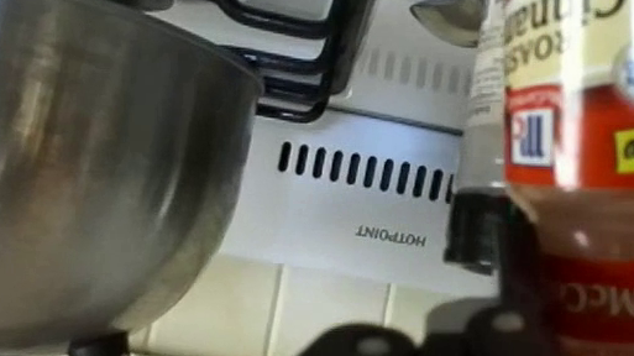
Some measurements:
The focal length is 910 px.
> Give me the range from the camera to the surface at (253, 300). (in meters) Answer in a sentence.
The z-distance from the camera to the surface at (253, 300) is 0.670 meters.
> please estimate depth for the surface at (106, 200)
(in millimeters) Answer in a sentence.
The distance between the lens and the surface at (106, 200) is 337 millimeters.
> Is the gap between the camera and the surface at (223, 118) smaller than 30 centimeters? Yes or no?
No
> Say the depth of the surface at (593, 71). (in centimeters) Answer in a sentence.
Relative to the camera, the surface at (593, 71) sits at a depth of 14.2 centimeters.
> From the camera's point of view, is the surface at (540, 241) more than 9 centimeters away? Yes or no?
Yes
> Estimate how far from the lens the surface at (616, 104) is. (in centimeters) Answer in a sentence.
The distance between the lens and the surface at (616, 104) is 14.1 centimeters.
